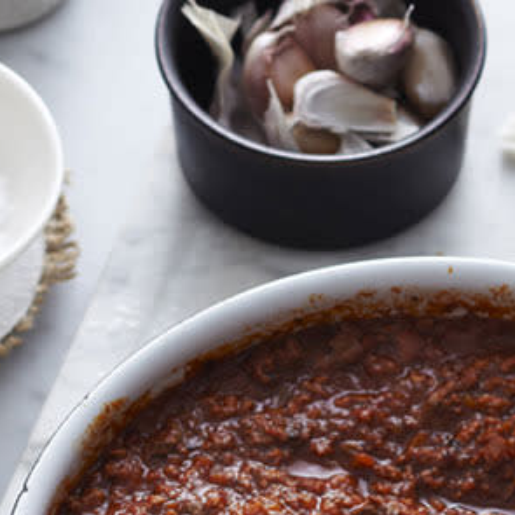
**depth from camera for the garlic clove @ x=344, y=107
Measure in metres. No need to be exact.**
0.92

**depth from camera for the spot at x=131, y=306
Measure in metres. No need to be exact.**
0.96

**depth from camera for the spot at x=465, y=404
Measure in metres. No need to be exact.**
0.86

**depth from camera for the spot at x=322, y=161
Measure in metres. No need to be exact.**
0.91

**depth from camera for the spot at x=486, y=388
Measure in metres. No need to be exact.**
0.87

